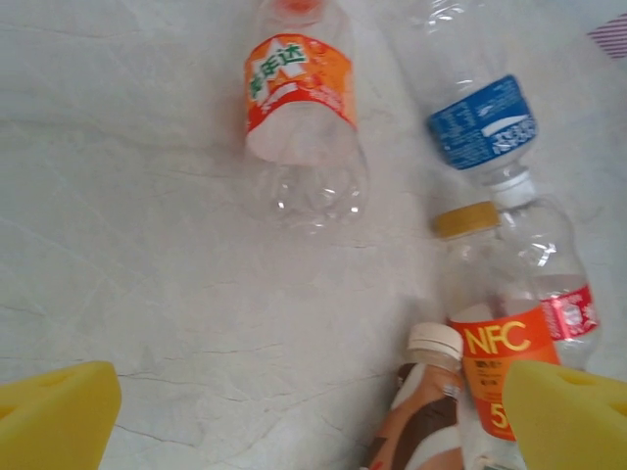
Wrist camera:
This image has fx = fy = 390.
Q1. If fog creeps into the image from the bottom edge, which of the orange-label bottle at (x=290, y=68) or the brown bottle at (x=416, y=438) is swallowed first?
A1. the brown bottle

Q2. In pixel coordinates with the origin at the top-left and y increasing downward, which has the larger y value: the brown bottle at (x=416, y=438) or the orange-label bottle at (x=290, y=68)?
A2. the brown bottle

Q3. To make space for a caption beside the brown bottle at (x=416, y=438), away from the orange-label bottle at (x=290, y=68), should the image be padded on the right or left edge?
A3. right

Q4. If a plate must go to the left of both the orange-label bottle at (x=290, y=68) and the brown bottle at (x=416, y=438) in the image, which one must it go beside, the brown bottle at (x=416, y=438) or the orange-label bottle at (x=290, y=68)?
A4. the orange-label bottle

